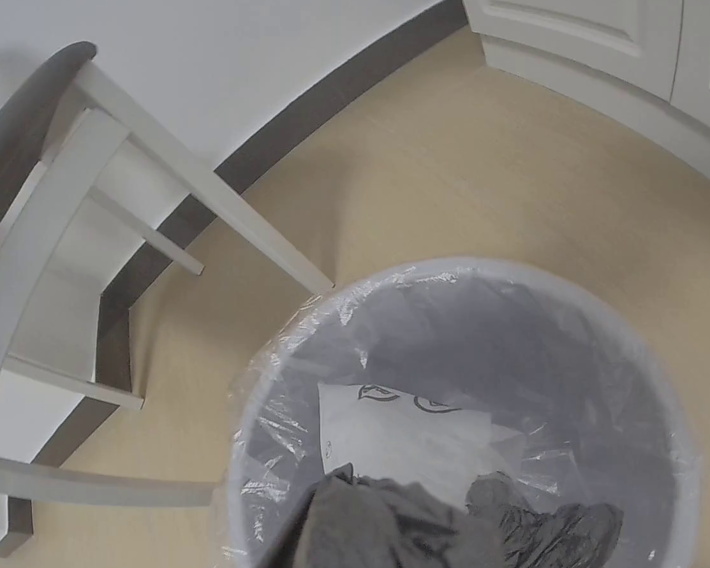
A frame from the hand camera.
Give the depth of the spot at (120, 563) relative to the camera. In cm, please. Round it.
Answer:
I'd estimate 44 centimetres.
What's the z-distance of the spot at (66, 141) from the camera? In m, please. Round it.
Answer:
That's 0.20 metres.
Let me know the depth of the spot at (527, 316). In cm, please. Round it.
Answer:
Depth: 15 centimetres.
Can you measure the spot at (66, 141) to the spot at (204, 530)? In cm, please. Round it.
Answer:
I get 56 centimetres.
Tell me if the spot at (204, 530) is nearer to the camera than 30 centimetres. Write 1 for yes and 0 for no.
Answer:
0
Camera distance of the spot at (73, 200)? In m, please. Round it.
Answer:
0.21 metres, roughly.
